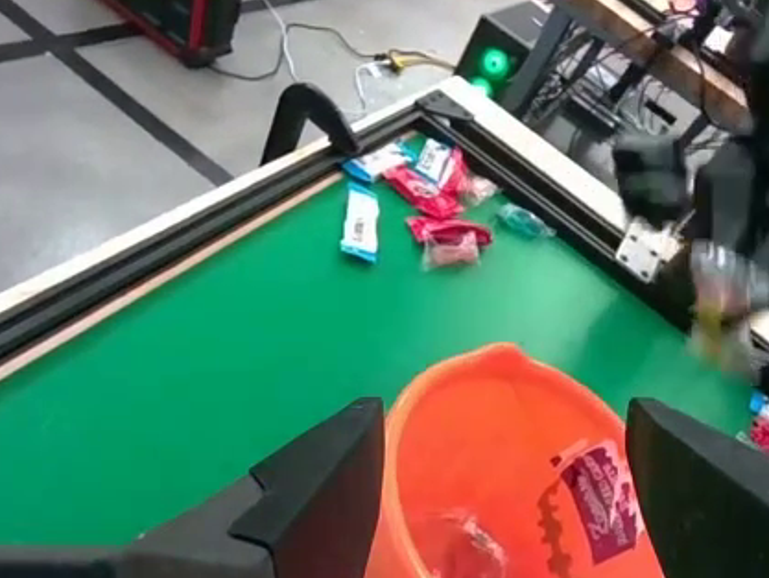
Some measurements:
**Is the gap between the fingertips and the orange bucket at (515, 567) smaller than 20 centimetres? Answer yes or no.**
no

